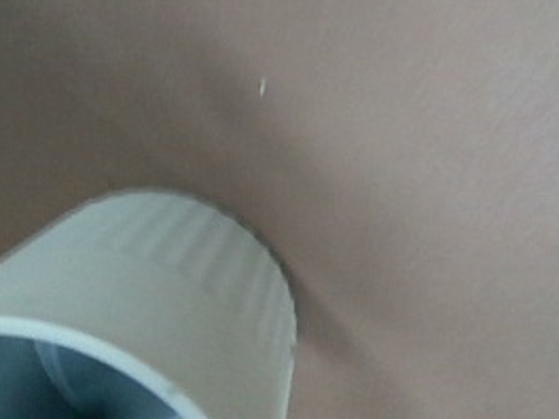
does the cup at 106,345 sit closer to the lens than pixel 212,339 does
yes
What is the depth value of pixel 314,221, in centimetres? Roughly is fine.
22 centimetres
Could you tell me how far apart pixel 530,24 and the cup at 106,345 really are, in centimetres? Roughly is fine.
13 centimetres
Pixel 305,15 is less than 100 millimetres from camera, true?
no
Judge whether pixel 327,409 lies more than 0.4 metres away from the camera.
no
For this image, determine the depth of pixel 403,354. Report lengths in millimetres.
231 millimetres
